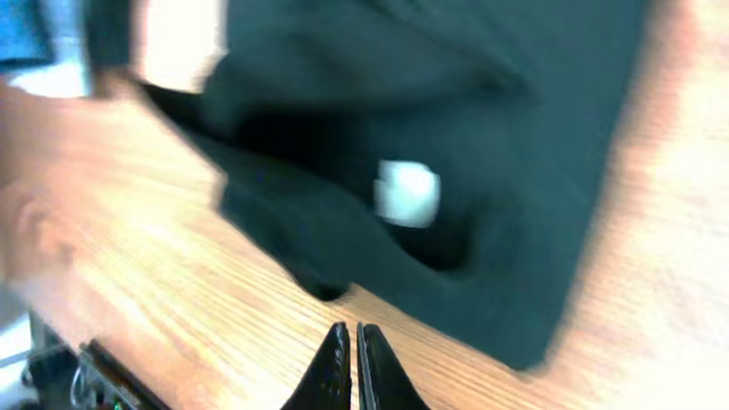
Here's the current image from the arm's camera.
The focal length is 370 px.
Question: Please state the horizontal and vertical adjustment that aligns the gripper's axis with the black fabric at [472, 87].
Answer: 5.7 cm to the right; 4.7 cm up.

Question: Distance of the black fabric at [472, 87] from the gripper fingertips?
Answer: 14.8 cm.

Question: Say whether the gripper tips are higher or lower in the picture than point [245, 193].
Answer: Lower.

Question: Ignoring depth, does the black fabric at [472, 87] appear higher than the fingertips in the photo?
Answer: Yes.

